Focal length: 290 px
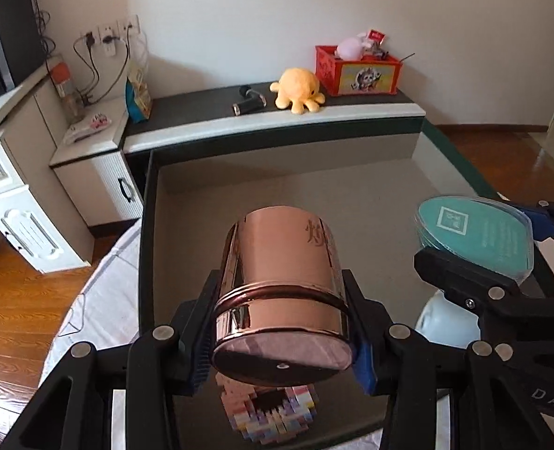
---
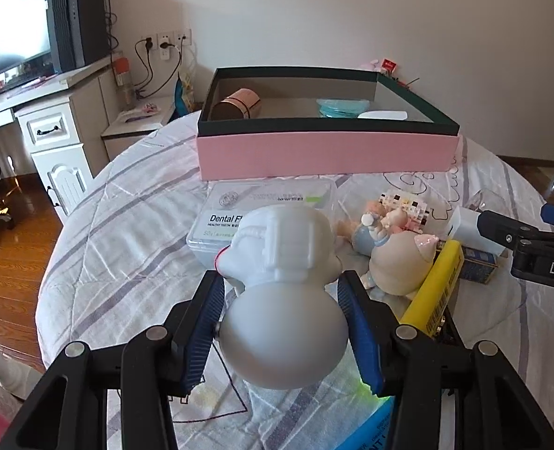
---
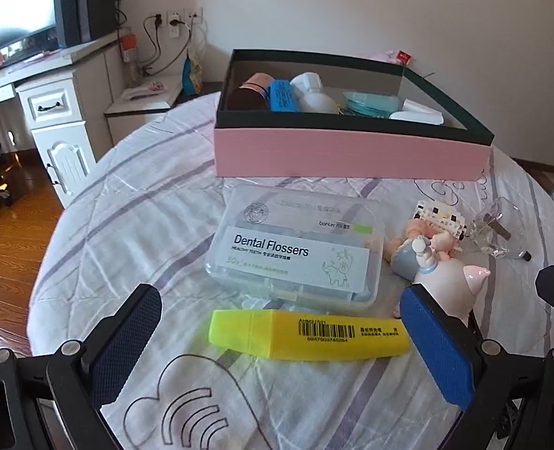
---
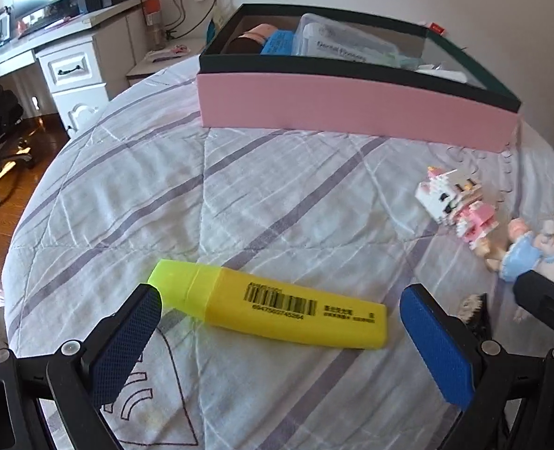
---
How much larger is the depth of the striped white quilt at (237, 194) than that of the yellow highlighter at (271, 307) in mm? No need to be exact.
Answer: 54
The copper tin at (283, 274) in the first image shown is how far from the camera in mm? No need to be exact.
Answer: 85
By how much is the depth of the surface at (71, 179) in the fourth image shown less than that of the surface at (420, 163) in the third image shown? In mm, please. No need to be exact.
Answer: 79
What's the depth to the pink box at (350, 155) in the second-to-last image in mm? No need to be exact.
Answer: 233
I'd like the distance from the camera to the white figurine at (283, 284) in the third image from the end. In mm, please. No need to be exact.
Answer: 93
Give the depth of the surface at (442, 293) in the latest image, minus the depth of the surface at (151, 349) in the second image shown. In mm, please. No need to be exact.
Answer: 59
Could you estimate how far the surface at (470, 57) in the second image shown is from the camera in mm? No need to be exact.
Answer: 1274
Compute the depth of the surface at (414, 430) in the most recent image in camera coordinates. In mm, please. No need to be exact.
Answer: 87
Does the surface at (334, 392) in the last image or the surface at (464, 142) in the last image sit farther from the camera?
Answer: surface at (464, 142) in the last image
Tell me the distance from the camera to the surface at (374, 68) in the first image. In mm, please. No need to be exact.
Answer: 993
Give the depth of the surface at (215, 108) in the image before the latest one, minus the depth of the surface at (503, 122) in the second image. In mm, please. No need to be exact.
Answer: -1273
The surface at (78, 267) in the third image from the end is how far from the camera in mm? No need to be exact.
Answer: 177
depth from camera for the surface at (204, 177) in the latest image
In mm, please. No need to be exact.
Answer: 172
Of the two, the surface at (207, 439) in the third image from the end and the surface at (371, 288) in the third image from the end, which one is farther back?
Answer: surface at (371, 288) in the third image from the end
